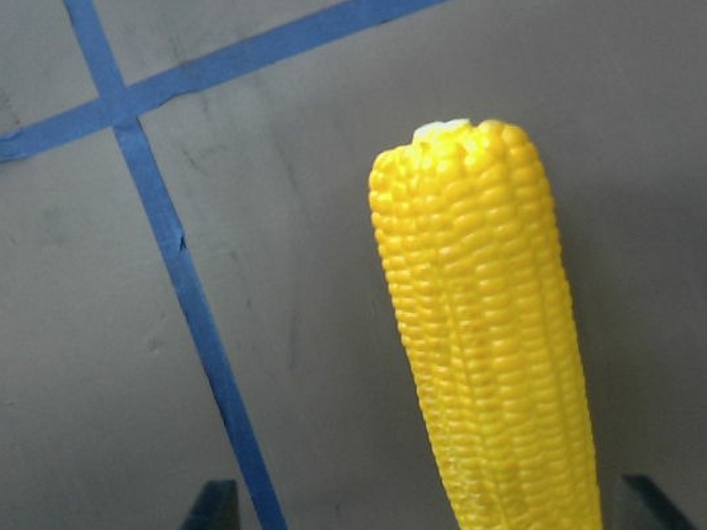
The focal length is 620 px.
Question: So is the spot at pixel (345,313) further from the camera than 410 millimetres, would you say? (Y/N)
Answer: N

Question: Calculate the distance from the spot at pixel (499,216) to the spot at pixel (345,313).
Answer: 76 millimetres

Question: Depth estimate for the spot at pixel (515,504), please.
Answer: 174 millimetres

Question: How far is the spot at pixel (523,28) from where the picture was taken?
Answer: 188 millimetres

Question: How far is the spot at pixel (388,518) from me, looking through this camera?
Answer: 227 millimetres

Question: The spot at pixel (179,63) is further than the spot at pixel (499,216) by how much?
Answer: 50 millimetres

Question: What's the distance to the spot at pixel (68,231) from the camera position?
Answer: 226 millimetres

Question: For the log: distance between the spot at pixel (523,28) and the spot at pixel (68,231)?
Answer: 171 millimetres

